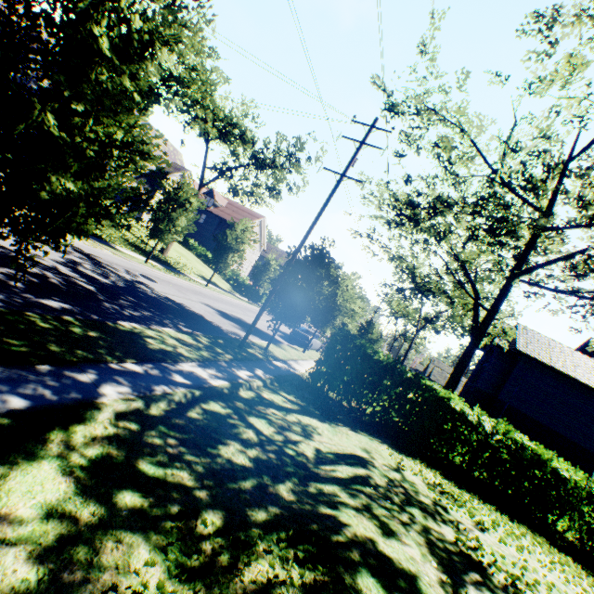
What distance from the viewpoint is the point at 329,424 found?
34.0 feet

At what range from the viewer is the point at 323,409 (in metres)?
11.7

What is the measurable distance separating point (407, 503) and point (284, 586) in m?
4.57

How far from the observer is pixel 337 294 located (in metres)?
22.2

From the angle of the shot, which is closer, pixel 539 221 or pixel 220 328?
pixel 539 221

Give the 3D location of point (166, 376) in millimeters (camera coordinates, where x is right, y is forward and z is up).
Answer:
(-3128, 7125, -1904)

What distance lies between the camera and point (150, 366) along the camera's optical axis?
23.5ft

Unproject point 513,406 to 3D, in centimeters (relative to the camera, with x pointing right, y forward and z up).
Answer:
(1407, 1928, -708)

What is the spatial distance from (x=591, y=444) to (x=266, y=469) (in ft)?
73.6

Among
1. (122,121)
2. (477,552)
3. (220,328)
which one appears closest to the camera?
(122,121)

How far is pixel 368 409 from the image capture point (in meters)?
14.8

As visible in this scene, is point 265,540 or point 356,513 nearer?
point 265,540

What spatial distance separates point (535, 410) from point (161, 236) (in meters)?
26.6

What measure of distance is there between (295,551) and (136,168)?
6.39 m

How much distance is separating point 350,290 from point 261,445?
16629 mm

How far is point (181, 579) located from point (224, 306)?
783 inches

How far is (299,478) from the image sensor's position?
6.07 m

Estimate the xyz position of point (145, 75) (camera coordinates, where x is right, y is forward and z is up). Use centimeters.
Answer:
(-256, 502, 374)

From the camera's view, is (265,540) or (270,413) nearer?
(265,540)

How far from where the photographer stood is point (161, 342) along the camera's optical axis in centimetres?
887

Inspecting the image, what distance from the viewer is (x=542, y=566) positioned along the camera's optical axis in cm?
703

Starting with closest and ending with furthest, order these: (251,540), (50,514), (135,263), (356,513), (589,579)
1. (50,514)
2. (251,540)
3. (356,513)
4. (589,579)
5. (135,263)

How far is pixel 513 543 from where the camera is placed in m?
7.64
